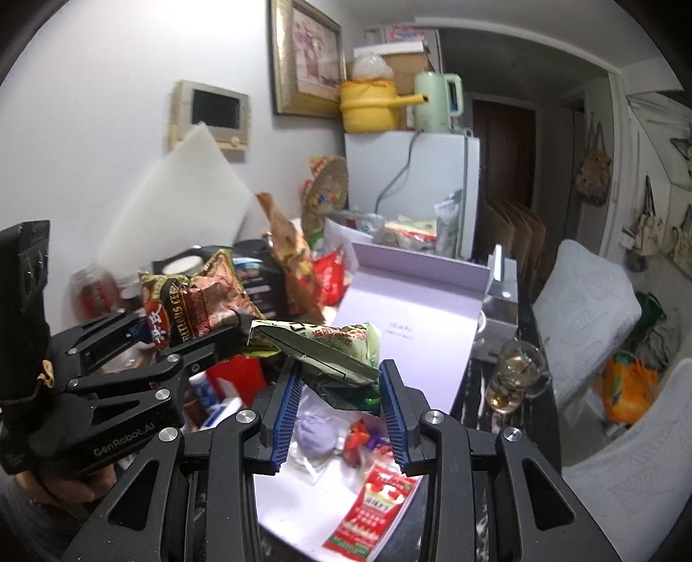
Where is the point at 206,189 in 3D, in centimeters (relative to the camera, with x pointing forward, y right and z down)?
(47.7, -28.2, -22.0)

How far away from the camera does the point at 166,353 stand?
0.379 feet

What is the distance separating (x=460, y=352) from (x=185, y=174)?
57.6 centimetres

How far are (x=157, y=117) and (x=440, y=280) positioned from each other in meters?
0.601

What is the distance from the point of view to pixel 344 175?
0.723 meters

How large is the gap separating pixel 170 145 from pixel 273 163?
0.356 meters

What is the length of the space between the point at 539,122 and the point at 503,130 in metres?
0.559

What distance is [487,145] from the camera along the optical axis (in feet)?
9.119

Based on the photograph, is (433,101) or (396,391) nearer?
(396,391)

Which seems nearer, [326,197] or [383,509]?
[383,509]

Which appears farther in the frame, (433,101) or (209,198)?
(433,101)

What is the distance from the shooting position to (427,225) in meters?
0.896

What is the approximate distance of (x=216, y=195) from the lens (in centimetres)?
50.5

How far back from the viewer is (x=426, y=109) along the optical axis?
29.42 inches

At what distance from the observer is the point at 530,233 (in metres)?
0.822

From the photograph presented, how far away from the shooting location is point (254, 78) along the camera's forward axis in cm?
51.5

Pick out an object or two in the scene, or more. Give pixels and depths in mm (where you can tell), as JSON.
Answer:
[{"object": "white wall", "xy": [108, 65]}, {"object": "small white fridge", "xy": [433, 173], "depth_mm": 846}]

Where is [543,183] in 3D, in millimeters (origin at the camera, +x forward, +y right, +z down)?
(2459, 2611, -1439)
